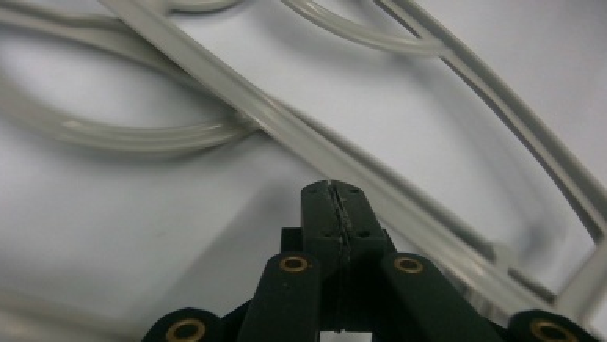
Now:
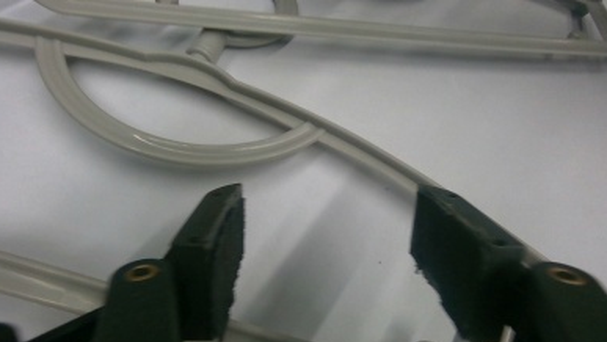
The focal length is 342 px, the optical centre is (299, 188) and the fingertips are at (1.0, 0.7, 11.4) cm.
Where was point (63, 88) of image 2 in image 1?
out of view
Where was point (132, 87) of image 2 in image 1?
[57, 56]
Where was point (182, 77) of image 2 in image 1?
[113, 46]
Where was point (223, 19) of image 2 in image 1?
out of view
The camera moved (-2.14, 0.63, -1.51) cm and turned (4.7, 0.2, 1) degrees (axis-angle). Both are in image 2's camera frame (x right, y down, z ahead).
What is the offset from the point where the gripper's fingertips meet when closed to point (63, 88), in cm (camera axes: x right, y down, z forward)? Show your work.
Match in image 1: out of view, so can't triangulate
Depth by eye ≈ 13.2 cm
Right of the camera = (x - centre x) × depth / focal length = (63 - 299) × 13.2 / 342 = -9.1 cm
Down from the camera = (y - centre y) × depth / focal length = (88 - 188) × 13.2 / 342 = -3.9 cm
Offset = (right, down, depth) - fingertips = (-9.1, -3.9, 13.2) - (1.0, 0.7, 11.4) = (-10.1, -4.6, 1.8) cm
If I closed now, would that point be between the fingertips? no
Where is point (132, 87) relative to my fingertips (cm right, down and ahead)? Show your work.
Match in image 1: (57, 56)
Lens distortion: small
Without the rotation = (57, 56) rotated by (-4.7, -0.2, -1) degrees = (60, 91)
Disparity in x = 60 - 132 = -72 px
Pixels from centre = 60 - 299 = -239 px
Depth = (focal length × move right - pixels from centre × move ahead) / disparity = (342 × (-2.14) - (-239) × (-1.51)) / (-72) = (-731.88 - 360.89) / (-72) = -1092.77 / (-72) = 15.2 cm
Right of the camera = (x - centre x) × depth / focal length = (132 - 299) × 15.2 / 342 = -7.4 cm
Down from the camera = (y - centre y) × depth / focal length = (87 - 188) × 15.2 / 342 = -4.5 cm
Offset = (right, down, depth) - fingertips = (-7.4, -4.5, 15.2) - (1.0, 0.7, 11.4) = (-8.4, -5.2, 3.8) cm
If I closed now, would that point be between the fingertips? no
